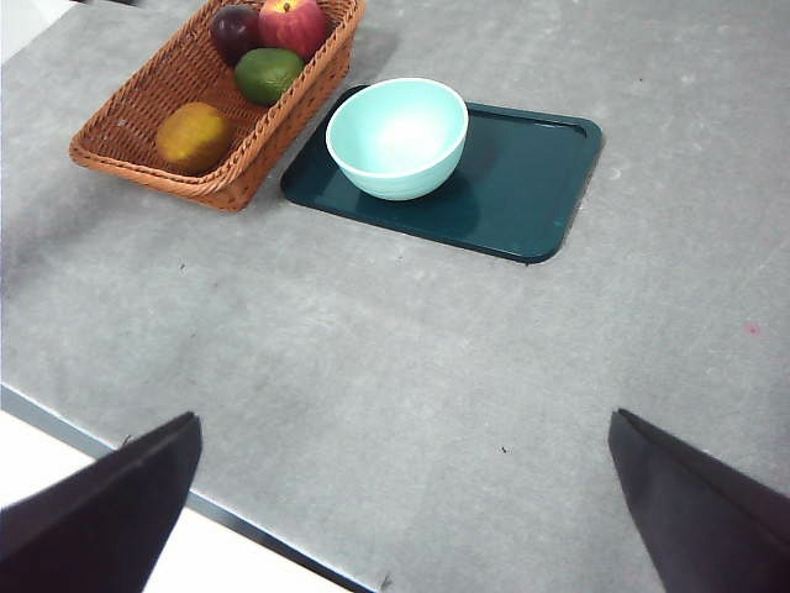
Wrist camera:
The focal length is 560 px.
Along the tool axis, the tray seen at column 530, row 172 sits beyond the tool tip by 0.389 metres.
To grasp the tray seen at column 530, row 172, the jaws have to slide right.
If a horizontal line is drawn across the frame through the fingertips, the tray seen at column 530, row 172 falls above it.
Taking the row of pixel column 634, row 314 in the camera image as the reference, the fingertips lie below it.
